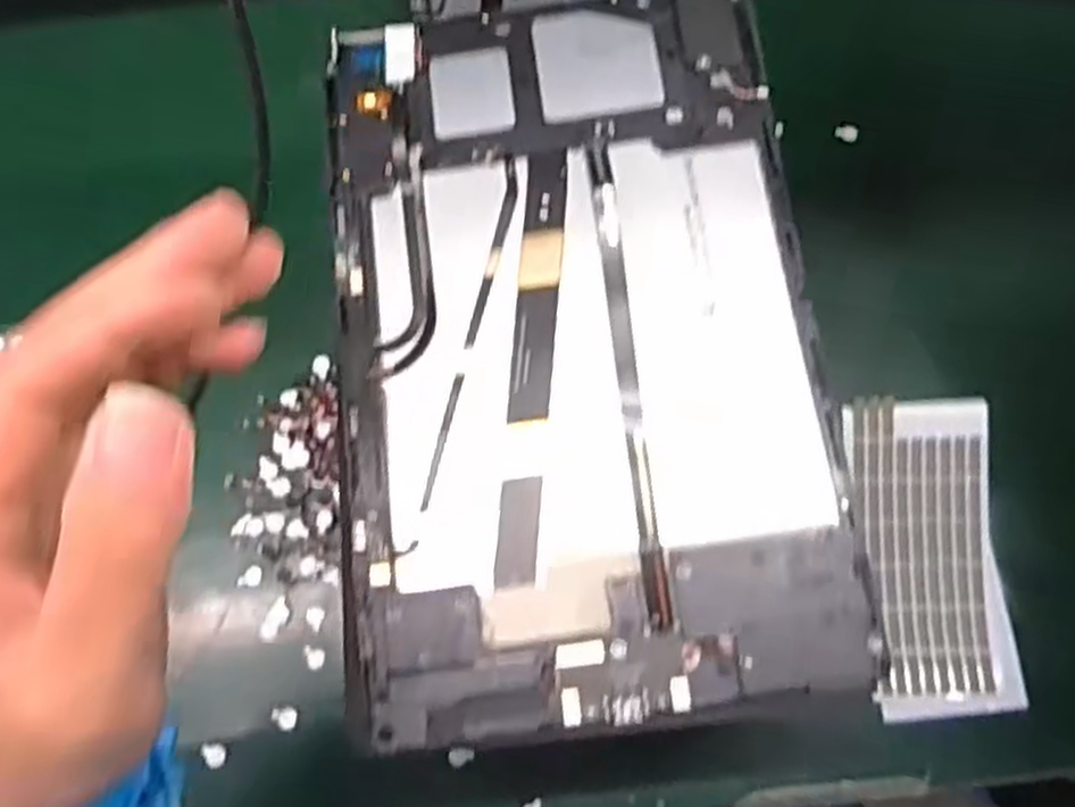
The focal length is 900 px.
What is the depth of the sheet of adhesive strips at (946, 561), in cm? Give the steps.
Endpoints: (913, 401), (954, 717)
Actual size ≈ 15.6 cm
Apparent size = √((954 - 913)² + (717 - 401)²) = 319 px
Distance from the camera = focal length × actual size / apparent size = 900 × 15.6 / 319 = 44.0 cm
